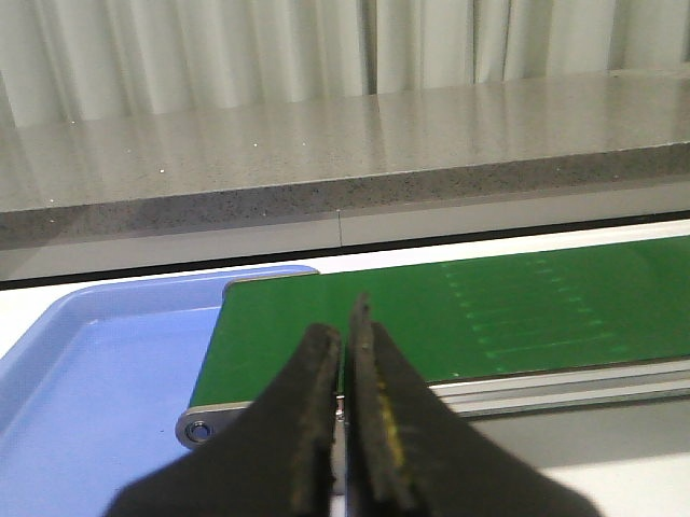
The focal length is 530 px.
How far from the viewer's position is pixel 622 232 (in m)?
0.60

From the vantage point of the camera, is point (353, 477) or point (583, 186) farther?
point (583, 186)

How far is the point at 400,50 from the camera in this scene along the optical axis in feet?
3.63

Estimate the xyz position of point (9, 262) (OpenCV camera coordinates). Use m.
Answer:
(-0.395, 0.033, 0.626)

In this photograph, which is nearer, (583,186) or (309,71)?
(583,186)

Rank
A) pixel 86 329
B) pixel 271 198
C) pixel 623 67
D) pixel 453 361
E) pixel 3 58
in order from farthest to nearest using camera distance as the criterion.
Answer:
pixel 623 67, pixel 3 58, pixel 271 198, pixel 86 329, pixel 453 361

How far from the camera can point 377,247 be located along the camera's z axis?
643 millimetres

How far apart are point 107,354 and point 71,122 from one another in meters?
0.85

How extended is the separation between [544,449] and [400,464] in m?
0.32

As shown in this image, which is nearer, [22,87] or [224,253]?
[224,253]

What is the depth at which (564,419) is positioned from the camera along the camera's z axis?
14.16 inches

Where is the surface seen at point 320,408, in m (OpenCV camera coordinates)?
(-0.004, 0.027, 0.081)

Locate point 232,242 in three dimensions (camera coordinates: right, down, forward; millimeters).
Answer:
(-135, 10, 630)

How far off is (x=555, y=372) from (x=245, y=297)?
0.757 ft

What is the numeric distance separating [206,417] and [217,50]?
94.7 cm

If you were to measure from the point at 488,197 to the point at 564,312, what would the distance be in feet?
0.92

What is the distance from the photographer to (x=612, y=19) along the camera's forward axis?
3.607 ft

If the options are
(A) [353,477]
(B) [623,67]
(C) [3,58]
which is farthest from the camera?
(B) [623,67]

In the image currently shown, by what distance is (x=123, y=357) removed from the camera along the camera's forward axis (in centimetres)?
47.3

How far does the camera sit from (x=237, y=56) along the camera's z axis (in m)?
1.10

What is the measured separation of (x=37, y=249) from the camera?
2.031 ft

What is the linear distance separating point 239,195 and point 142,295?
0.15 m

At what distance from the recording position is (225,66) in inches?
43.54
